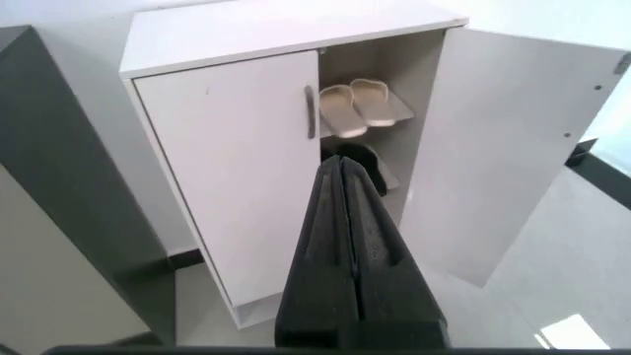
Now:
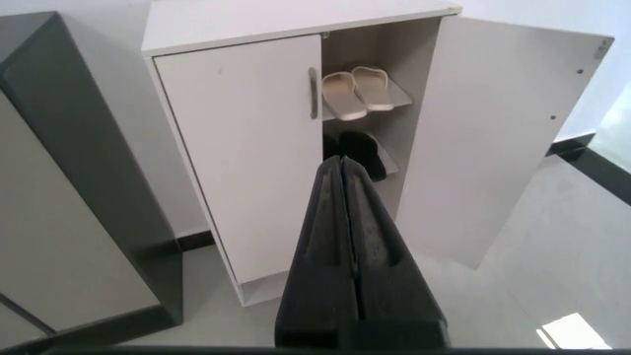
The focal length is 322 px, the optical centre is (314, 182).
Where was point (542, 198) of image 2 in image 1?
[546, 207]
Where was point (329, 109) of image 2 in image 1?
[327, 125]
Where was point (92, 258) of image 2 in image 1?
[74, 289]
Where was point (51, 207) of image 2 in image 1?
[26, 239]
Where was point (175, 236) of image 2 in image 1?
[167, 253]
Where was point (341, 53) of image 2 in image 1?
[337, 64]
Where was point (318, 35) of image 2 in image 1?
[315, 50]
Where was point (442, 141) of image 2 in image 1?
[446, 157]
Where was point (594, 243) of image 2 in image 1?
[600, 253]
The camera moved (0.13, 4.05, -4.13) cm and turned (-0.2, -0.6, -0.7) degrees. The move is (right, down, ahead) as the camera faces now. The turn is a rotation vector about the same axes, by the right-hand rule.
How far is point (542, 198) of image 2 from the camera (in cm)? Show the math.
Match in image 1: (546, 207)
Lens distortion: small
With the camera's turn undone = (546, 207) rotated by (0.2, 0.6, 0.7) degrees = (551, 209)
Shift in y = 209 - 198 = 11 px
Pixels from centre = 209 - 182 = 27 px
Depth = (focal length · move down - pixels from centre · move ahead) / shift = (322 · 4.05 - 27 · (-4.13)) / 11 = (1304.1 - (-111.51)) / 11 = 1415.61 / 11 = 128.7 cm
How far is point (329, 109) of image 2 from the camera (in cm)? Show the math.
Match in image 1: (327, 125)
Lens distortion: small
With the camera's turn undone = (327, 125) rotated by (0.2, 0.6, 0.7) degrees = (331, 124)
Shift in y = 124 - 109 = 15 px
Pixels from centre = 124 - 182 = -58 px
Depth = (focal length · move down - pixels from centre · move ahead) / shift = (322 · 4.05 - (-58) · (-4.13)) / 15 = (1304.1 - 239.54) / 15 = 1064.56 / 15 = 71.0 cm
